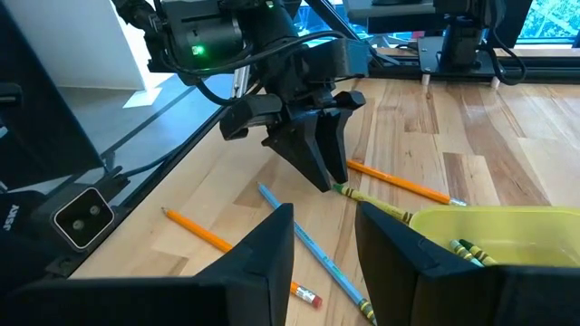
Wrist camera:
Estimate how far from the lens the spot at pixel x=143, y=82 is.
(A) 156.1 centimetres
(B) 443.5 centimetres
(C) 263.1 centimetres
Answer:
(C) 263.1 centimetres
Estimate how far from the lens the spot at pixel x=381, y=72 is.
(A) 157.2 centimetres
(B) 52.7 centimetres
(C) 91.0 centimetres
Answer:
(B) 52.7 centimetres
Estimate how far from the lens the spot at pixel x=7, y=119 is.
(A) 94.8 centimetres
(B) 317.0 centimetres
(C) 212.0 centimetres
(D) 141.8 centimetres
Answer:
(D) 141.8 centimetres
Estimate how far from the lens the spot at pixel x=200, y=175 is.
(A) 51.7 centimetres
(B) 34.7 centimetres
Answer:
(B) 34.7 centimetres
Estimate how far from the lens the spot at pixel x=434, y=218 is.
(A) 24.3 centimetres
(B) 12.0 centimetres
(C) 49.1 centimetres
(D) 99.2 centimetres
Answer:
(A) 24.3 centimetres
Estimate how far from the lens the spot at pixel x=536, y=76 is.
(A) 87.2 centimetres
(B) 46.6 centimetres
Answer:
(B) 46.6 centimetres
